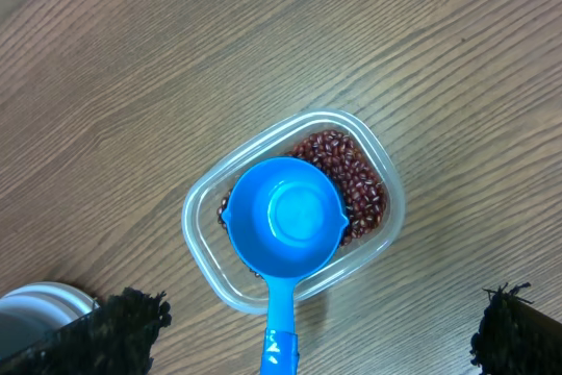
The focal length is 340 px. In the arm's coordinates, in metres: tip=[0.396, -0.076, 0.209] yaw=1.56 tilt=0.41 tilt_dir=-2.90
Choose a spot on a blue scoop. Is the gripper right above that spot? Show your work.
Blue scoop: at (283, 218)
Where the gripper would land: (346, 230)
Error right in the picture ≈ -0.052 m
Error up in the picture ≈ 0.004 m
Picture right, in the arm's axes = (cos(yaw), sin(yaw)) = (cos(1.56), sin(1.56)) = (0.011, 1.000)
Picture up, in the arm's axes = (-sin(yaw), cos(yaw)) = (-1.000, 0.011)
Move = error right · picture right + error up · picture up = -0.052 · (0.011, 1.000) + 0.004 · (-1.000, 0.011) = (-0.005, -0.052) m
New position = tip + move = (0.396, -0.076) + (-0.005, -0.052) = (0.391, -0.128) m
Length of the move = √((-0.005)² + (-0.052)²) = 0.052 m
Lined up (within 0.02 m)? 0.052 ≥ 0.02, so no
